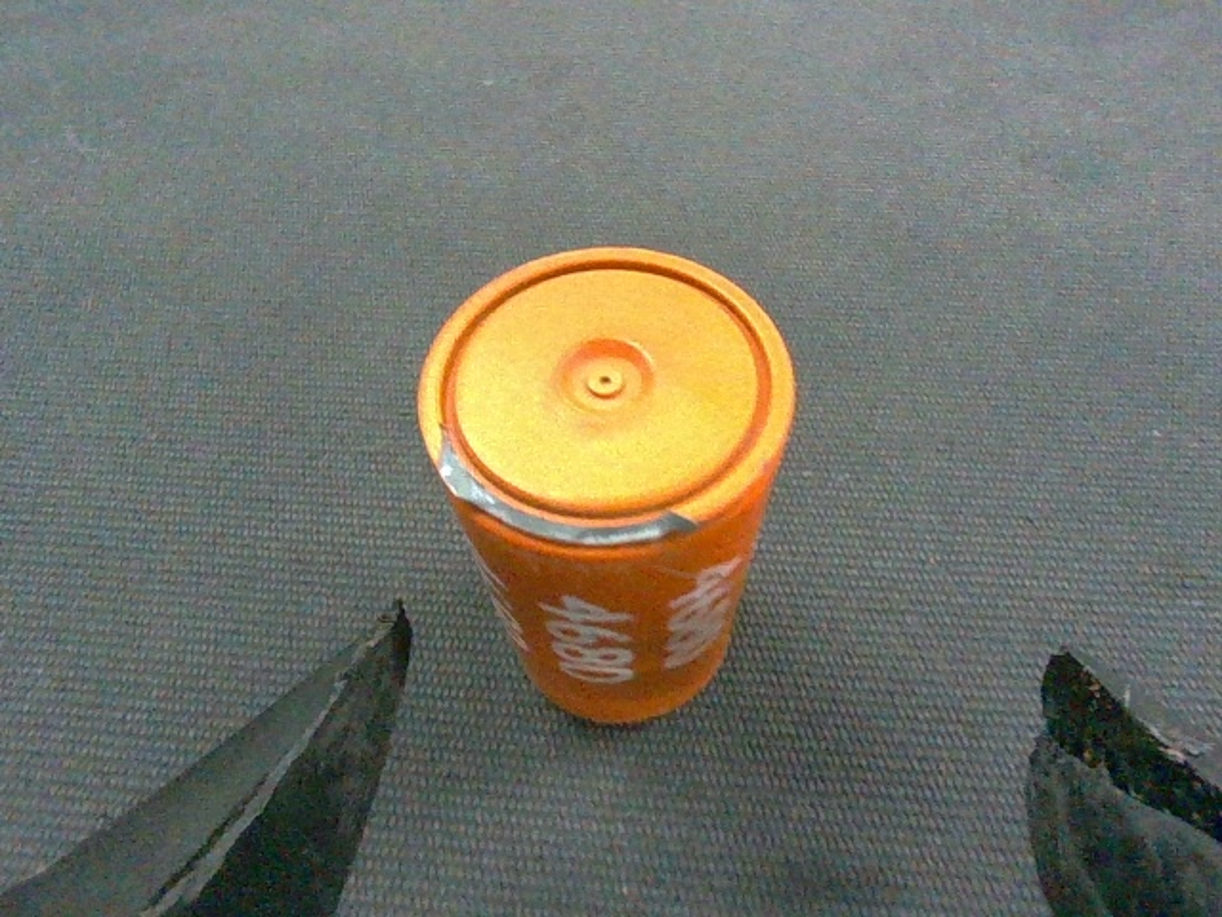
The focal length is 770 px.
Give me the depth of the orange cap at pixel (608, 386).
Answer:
That's 9.3 cm.
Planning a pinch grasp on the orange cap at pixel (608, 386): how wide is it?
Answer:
4.5 cm
